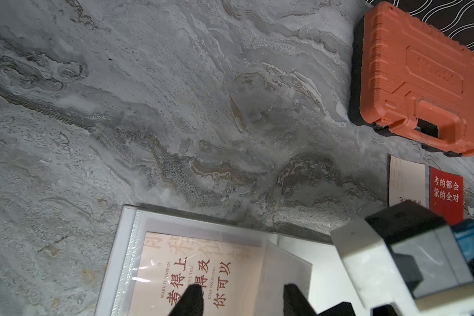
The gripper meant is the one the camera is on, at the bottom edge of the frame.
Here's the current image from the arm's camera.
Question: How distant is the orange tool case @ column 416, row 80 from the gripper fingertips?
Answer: about 417mm

